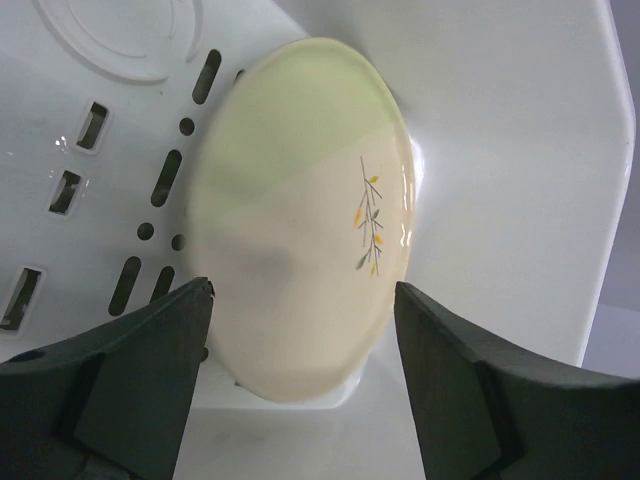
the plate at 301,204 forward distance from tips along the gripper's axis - 8.5 cm.
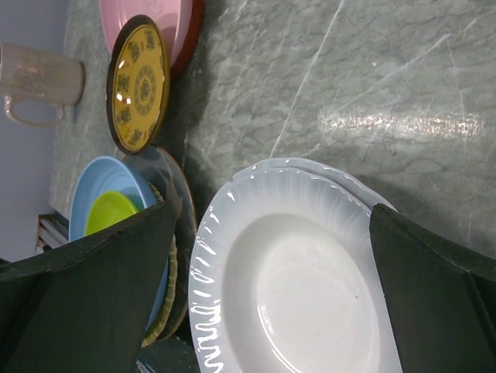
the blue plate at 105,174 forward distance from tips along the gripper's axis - 16.3 cm.
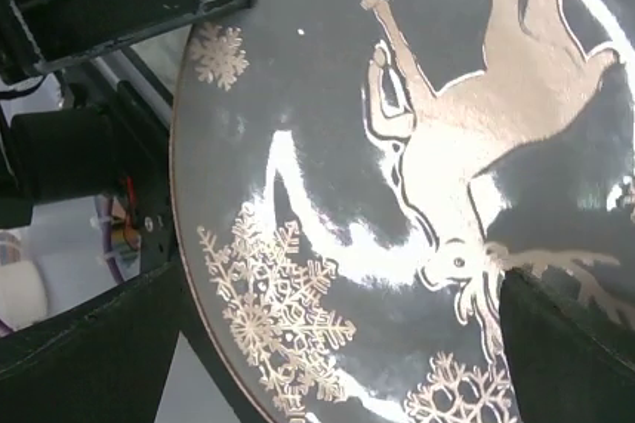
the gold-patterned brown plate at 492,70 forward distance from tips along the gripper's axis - 5.8 cm.
